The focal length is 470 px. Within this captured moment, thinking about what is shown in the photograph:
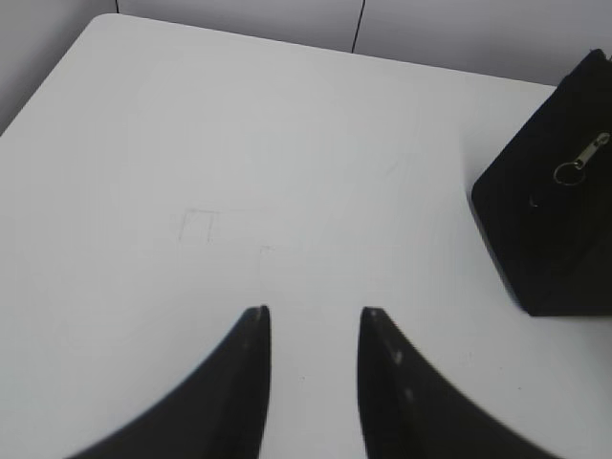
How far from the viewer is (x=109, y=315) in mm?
353

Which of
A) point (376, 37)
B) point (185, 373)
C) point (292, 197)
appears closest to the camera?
point (185, 373)

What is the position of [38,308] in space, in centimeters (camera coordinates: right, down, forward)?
(-19.9, 6.8, 34.9)

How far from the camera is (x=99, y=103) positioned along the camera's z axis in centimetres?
51.9

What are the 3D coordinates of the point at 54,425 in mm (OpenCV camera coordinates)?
(-160, 132, 298)

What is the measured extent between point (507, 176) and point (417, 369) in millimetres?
378

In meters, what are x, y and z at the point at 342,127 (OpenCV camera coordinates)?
(0.039, -0.103, 0.543)

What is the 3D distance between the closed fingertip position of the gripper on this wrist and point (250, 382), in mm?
35

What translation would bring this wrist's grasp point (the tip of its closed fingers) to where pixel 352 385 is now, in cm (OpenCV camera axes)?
(2.9, 8.9, 21.7)

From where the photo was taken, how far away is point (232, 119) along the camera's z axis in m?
0.530

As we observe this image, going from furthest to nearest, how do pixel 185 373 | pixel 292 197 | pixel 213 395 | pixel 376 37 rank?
pixel 376 37, pixel 292 197, pixel 185 373, pixel 213 395

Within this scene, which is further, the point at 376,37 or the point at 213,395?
the point at 376,37

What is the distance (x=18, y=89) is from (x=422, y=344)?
500 millimetres

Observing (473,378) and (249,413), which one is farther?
(473,378)

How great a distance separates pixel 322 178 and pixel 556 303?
0.236 meters

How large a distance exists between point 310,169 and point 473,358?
9.30 inches

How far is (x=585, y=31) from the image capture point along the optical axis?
66.6 centimetres

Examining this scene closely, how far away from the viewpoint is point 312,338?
1.174ft

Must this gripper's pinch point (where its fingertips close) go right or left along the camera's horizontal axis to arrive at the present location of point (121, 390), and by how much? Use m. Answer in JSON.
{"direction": "left", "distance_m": 0.128}

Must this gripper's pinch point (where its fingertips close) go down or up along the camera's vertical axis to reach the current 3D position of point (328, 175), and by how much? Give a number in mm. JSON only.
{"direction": "up", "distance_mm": 75}

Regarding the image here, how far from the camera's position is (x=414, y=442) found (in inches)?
2.62

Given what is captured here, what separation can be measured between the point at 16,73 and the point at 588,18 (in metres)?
0.729

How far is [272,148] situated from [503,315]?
0.277m

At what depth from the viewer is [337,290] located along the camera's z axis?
0.390 m

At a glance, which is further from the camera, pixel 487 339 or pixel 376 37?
pixel 376 37

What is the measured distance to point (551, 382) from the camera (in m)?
0.354

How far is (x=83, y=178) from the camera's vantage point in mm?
441
